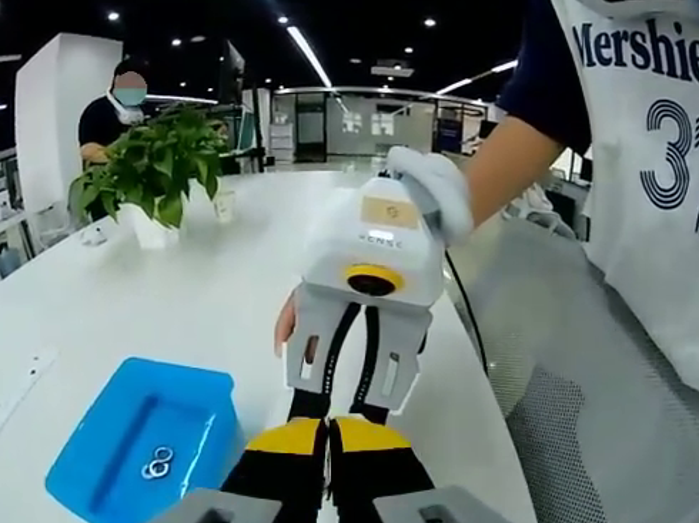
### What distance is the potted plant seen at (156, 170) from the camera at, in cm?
49.4 centimetres

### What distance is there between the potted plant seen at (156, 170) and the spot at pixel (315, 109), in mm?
5883 millimetres

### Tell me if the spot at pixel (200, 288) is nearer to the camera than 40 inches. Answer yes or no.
yes

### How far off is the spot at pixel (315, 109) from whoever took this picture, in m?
5.580 metres

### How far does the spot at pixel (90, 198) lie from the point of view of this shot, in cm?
43.0 centimetres

